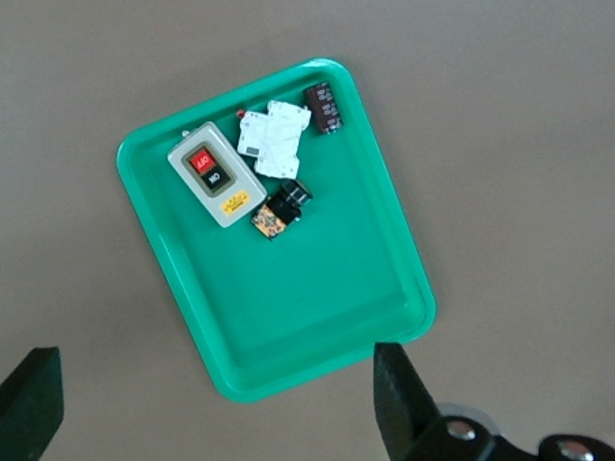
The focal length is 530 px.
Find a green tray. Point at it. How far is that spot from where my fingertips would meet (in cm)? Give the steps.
Where the fingertips would meet: pixel (220, 355), depth ≈ 16.4 cm
Green tray: pixel (281, 313), depth ≈ 60.8 cm
Ahead = object depth - fingertip depth = 60.8 - 16.4 = 44.4 cm
Right of the fingertips ≈ 4.2 cm
Down from the fingertips ≈ 11.8 cm
Distance = √(ahead² + right² + down²) = √(44.4² + 4.2² + 11.8²) = 46.1 cm
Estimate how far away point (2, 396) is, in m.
0.122
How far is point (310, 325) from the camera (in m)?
0.611
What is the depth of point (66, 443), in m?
0.629
